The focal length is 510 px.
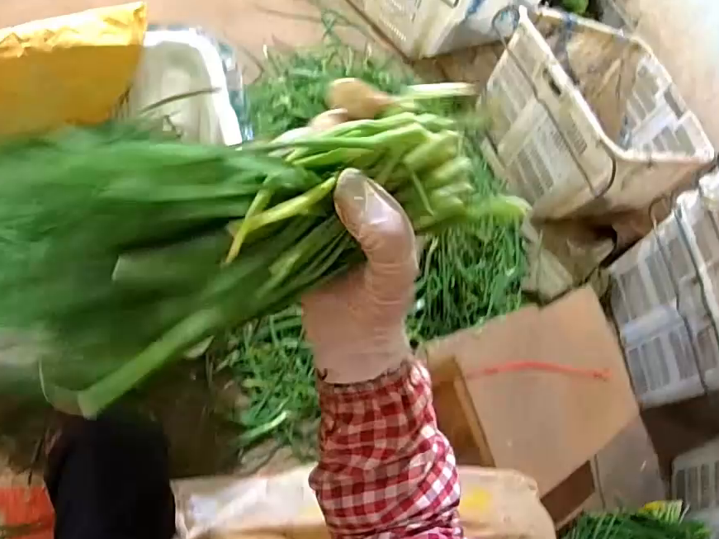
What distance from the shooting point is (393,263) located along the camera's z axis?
0.219 metres

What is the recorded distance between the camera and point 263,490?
1.856 ft

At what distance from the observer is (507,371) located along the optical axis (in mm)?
748

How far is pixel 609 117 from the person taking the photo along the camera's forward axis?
60.28 inches

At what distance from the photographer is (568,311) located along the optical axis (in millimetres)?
886

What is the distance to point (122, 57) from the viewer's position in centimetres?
67.9

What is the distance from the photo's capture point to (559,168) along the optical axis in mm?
1135

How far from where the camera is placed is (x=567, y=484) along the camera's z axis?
2.627 feet

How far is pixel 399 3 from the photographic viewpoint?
1.337 m
